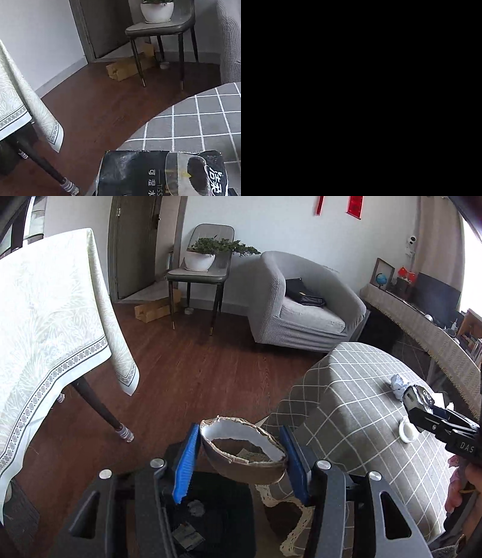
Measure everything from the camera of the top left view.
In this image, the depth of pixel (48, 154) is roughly 116cm.
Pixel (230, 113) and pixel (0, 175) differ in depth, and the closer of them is pixel (230, 113).
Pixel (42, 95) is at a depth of 201cm.
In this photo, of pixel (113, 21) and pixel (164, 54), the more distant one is pixel (113, 21).
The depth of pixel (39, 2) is 183cm.
